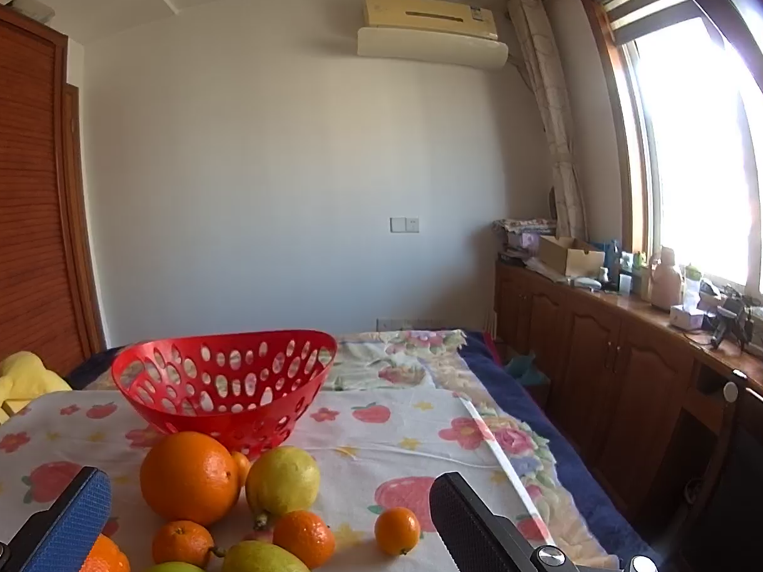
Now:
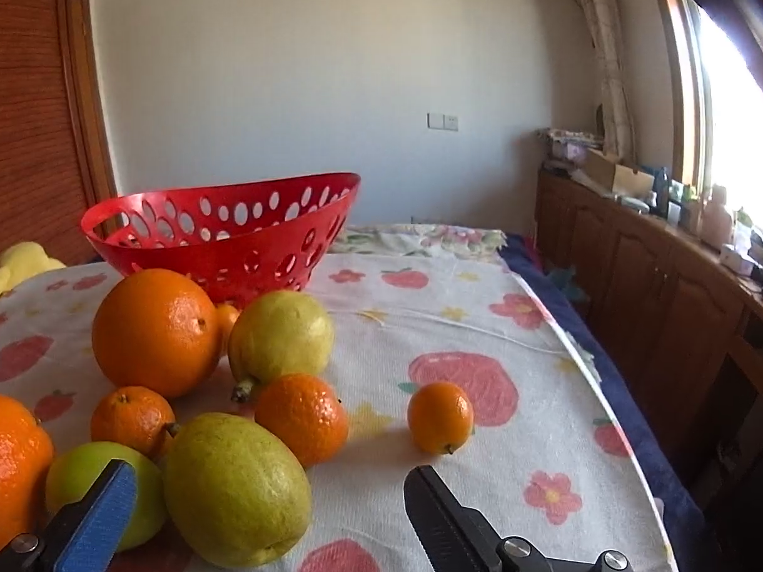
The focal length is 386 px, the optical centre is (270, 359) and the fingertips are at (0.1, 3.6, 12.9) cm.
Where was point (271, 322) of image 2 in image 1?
[279, 475]
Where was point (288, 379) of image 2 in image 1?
[294, 516]
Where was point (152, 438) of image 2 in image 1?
[203, 556]
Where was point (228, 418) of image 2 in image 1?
[262, 545]
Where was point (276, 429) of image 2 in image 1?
[290, 548]
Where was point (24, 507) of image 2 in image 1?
out of view
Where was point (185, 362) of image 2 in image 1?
[218, 502]
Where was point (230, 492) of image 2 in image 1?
out of view
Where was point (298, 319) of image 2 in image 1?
[297, 471]
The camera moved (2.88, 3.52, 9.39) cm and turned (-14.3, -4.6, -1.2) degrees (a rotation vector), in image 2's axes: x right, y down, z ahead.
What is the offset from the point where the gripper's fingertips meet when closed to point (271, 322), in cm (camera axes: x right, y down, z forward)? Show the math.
In image 1: (279, 475)
Lens distortion: too large to triangulate
Depth by eye ≈ 20.8 cm
Right of the camera = (x − centre x) × depth ÷ focal length = (271 − 270) × 20.8 ÷ 386 = 0.1 cm
Down from the camera = (y − centre y) × depth ÷ focal length = (322 − 359) × 20.8 ÷ 386 = -2.0 cm
Offset = (right, down, depth) − fingertips = (0.1, -2.0, 20.8) − (0.1, 3.6, 12.9) = (0.0, -5.6, 7.9) cm
Between the fingers? no
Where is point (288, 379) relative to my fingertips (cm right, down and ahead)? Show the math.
In image 1: (294, 516)
Lens distortion: too large to triangulate
Depth by eye ≈ 18.1 cm
Right of the camera = (x − centre x) × depth ÷ focal length = (288 − 270) × 18.1 ÷ 386 = 0.8 cm
Down from the camera = (y − centre y) × depth ÷ focal length = (379 − 359) × 18.1 ÷ 386 = 0.9 cm
Offset = (right, down, depth) − fingertips = (0.8, 0.9, 18.1) − (0.1, 3.6, 12.9) = (0.7, -2.7, 5.2) cm
Between the fingers? no
